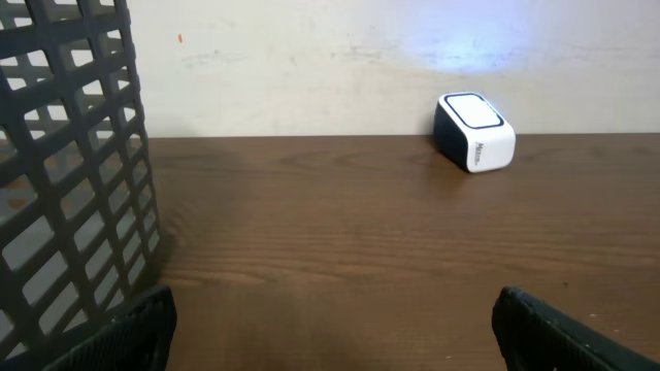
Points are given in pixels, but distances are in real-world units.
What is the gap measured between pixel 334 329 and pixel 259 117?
42.9 centimetres

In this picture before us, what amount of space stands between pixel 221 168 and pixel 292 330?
310 mm

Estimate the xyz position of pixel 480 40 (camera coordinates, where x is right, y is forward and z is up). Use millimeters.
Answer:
(248, 559, 245)

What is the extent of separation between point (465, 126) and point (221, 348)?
42.0 cm

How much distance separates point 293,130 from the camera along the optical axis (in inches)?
24.56

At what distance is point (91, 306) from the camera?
21.9cm

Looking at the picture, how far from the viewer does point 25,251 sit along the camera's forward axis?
18.5 centimetres

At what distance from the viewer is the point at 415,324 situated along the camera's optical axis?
286 millimetres

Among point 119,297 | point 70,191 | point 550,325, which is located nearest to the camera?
point 550,325

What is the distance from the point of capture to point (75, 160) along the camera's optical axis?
205mm

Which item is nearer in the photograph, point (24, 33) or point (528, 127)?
point (24, 33)

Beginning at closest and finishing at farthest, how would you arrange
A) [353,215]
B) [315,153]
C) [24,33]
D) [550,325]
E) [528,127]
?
1. [550,325]
2. [24,33]
3. [353,215]
4. [315,153]
5. [528,127]

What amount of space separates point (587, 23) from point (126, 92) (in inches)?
27.13

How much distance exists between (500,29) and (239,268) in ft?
1.806

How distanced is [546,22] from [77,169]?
0.671 metres

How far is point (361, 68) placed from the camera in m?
0.571

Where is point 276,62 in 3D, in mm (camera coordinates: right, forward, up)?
(-93, 557, 206)

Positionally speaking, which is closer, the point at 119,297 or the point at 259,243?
the point at 119,297

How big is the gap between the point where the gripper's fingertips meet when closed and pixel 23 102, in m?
0.167

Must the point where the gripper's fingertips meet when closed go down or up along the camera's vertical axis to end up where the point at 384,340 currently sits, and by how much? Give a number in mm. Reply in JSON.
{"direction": "down", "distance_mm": 93}

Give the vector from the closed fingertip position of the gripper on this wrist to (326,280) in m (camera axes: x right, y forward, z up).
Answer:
(-0.005, 0.231, -0.059)

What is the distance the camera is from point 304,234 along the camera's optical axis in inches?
15.16

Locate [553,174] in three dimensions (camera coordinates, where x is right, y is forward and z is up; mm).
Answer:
(335, 504, 17)

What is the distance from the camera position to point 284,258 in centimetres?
35.2

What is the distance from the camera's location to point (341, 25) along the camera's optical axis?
1.746 ft

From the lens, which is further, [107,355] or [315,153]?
[315,153]

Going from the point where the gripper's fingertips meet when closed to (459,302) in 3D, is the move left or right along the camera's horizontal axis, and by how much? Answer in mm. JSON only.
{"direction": "right", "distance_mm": 117}
